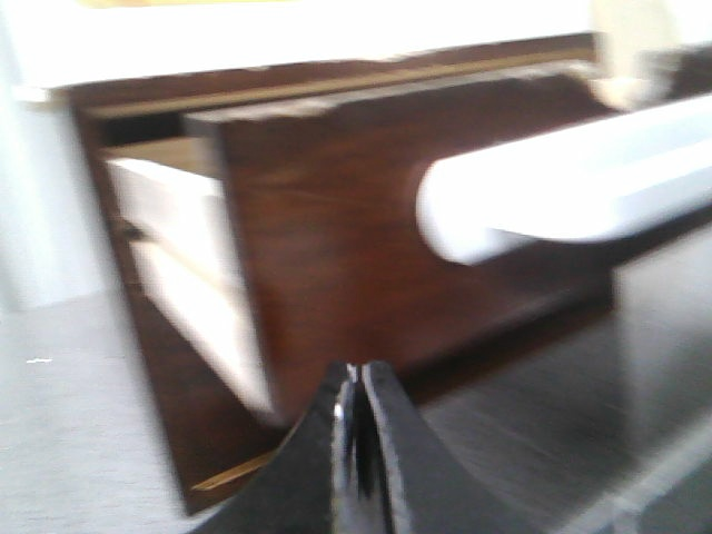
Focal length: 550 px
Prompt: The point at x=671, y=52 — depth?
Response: 208 mm

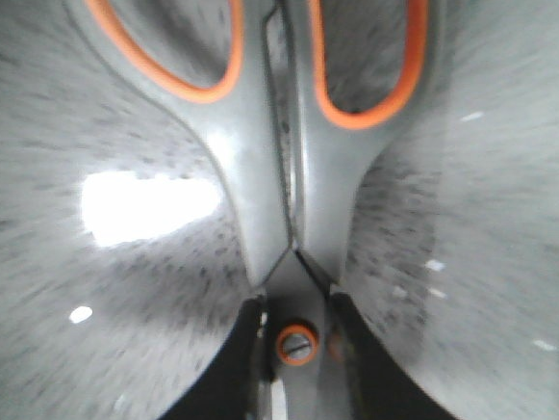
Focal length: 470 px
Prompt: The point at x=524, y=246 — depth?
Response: 162 mm

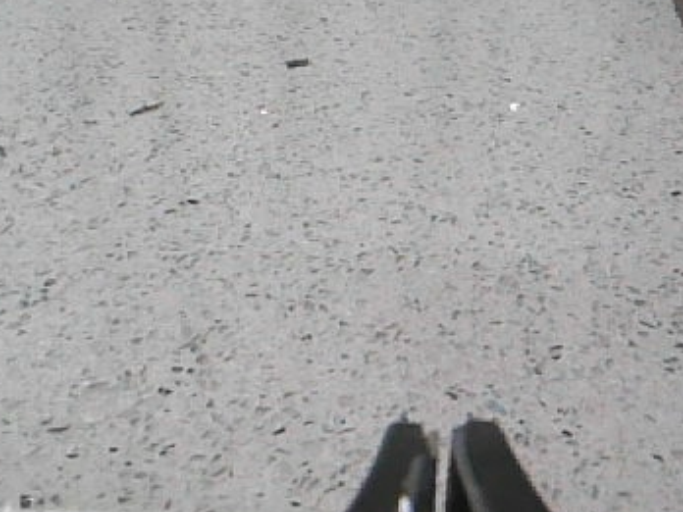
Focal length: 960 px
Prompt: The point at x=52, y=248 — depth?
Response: 244 mm

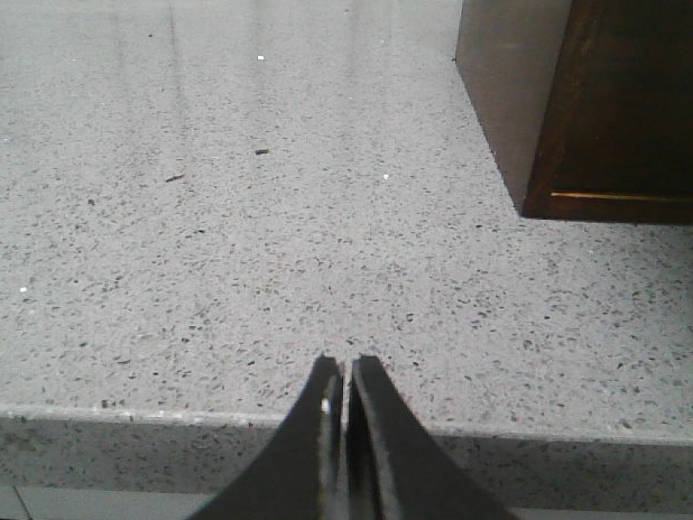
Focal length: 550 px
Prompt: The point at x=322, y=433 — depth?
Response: 83 mm

